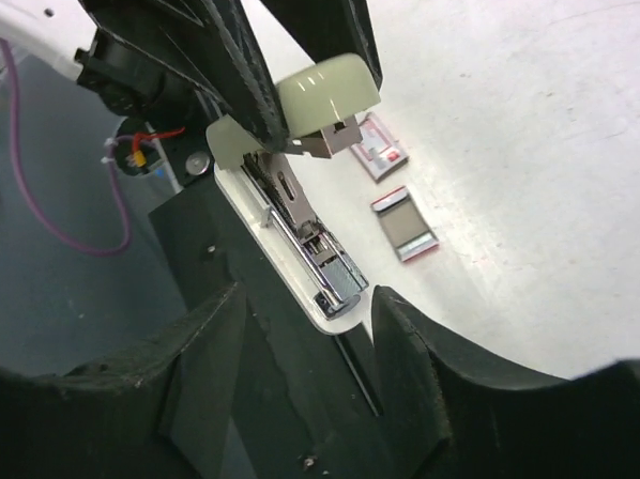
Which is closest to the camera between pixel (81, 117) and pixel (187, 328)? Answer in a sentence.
Pixel (187, 328) is closer.
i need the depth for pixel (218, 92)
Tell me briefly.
Close to 12.8 centimetres.
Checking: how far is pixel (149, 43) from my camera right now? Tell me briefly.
Roughly 13.2 centimetres.
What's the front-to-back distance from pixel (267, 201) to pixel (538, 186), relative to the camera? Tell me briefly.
Approximately 21.1 centimetres.
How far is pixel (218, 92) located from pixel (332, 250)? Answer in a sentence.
They're about 8.0 centimetres apart.
